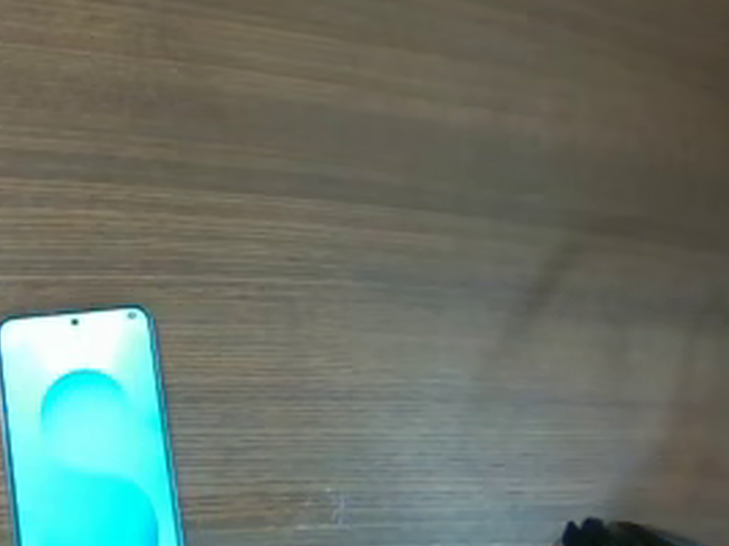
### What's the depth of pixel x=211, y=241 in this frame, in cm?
41.5 cm

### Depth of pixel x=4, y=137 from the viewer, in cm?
36.9 cm

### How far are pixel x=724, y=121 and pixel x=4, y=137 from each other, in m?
0.467 m

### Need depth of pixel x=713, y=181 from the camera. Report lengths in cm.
61.0 cm

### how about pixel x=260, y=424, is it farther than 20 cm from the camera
yes

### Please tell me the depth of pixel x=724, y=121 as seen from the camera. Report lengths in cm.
62.9 cm

